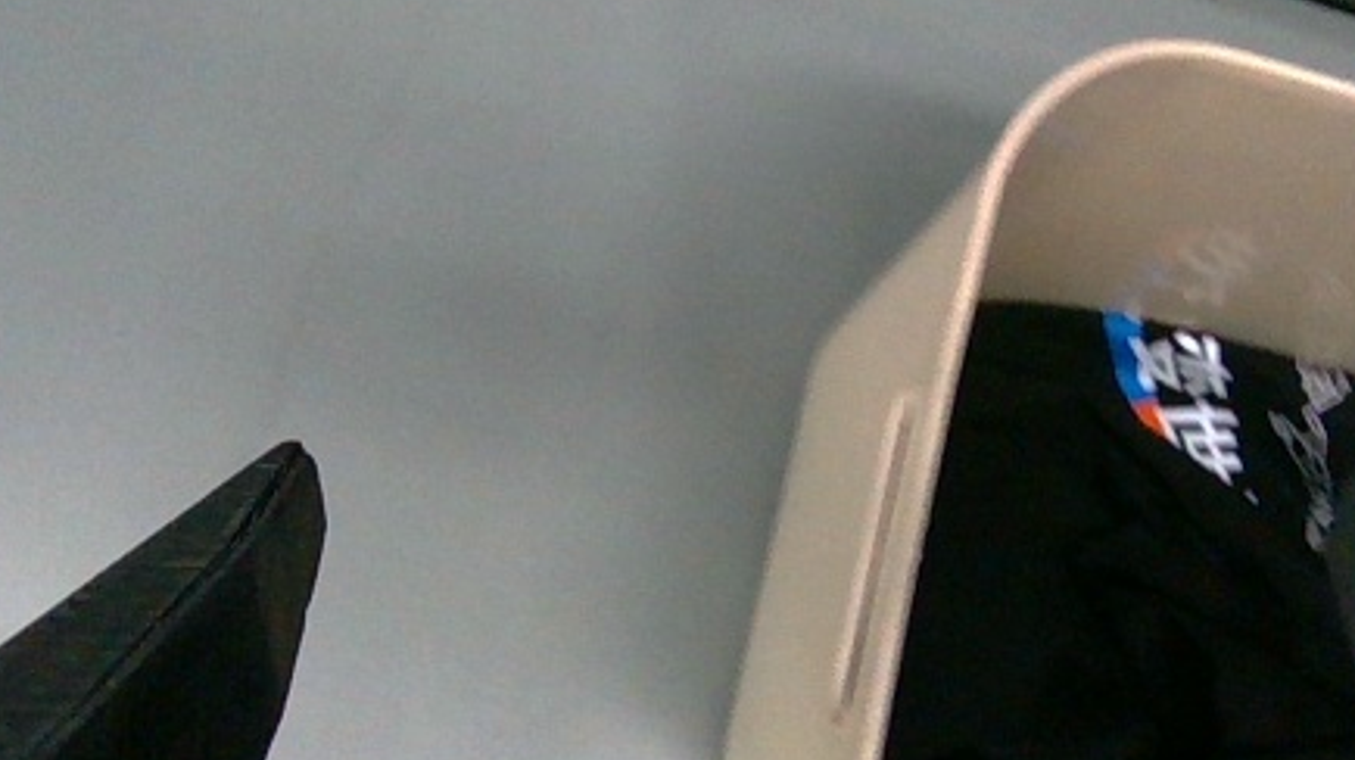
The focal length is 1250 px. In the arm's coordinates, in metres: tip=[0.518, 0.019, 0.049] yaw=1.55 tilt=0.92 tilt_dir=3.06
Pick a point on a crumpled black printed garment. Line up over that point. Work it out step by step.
Crumpled black printed garment: at (1079, 686)
Spot straight below the gripper: (614, 711)
Error right in the picture: about 0.152 m
Error up in the picture: about 0.009 m
Picture right, in the arm's axes = (cos(yaw), sin(yaw)) = (cos(1.55), sin(1.55)) = (0.021, 1.000)
Picture up, in the arm's axes = (-sin(yaw), cos(yaw)) = (-1.000, 0.021)
Move = error right * picture right + error up * picture up = 0.152 * (0.021, 1.000) + 0.009 * (-1.000, 0.021) = (-0.006, 0.152) m
New position = tip + move = (0.518, 0.019) + (-0.006, 0.152) = (0.512, 0.171) m
Length of the move = sqrt((-0.006)^2 + 0.152^2) = 0.152 m
Already lined up (within 0.02 m)? 0.152 >= 0.02, so no
